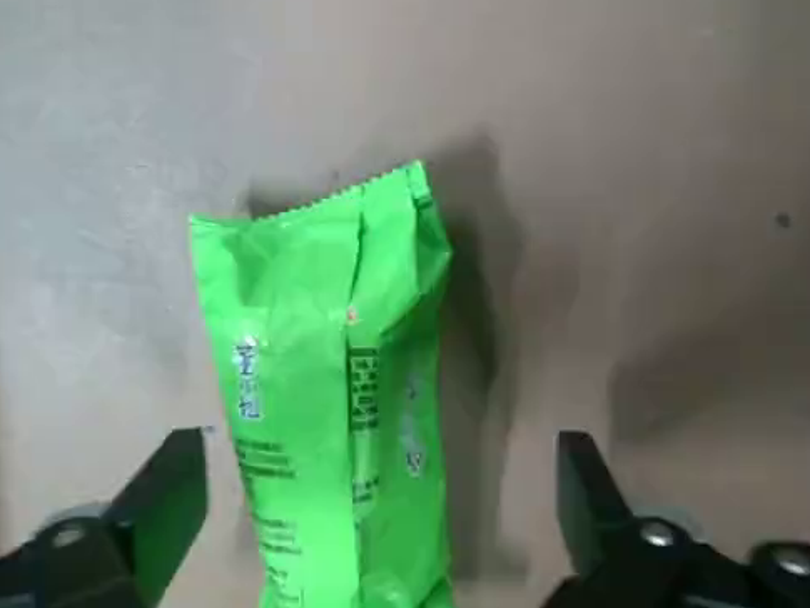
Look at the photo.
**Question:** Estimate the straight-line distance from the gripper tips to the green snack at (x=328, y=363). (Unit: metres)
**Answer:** Close to 0.041 m.

